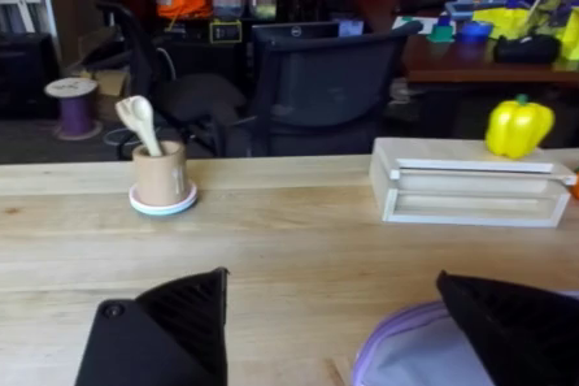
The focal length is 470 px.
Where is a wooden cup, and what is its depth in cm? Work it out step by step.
Position in the image: (162, 187)
Endpoints: (136, 175), (186, 171)
Span in the image = √((186 − 136)² + (175 − 171)²) = 50 px
Real span ≈ 6.2 cm
Depth = focal length × real span ÷ span in the image = 470 × 6.2 ÷ 50 = 58.3 cm
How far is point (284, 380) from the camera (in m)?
0.384
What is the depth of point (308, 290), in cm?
47.5
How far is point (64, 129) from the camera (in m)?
2.752
